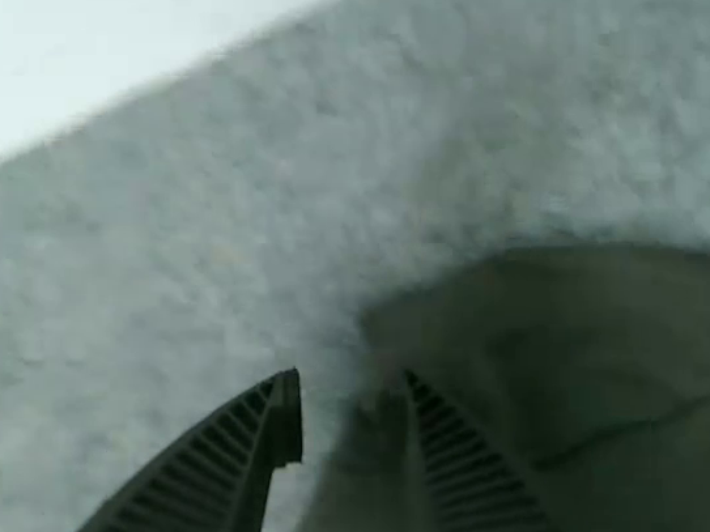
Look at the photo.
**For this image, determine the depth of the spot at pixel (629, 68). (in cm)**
about 19.5cm

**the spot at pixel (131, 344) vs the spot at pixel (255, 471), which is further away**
the spot at pixel (131, 344)

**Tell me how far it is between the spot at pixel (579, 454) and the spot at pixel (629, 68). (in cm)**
about 12.3cm

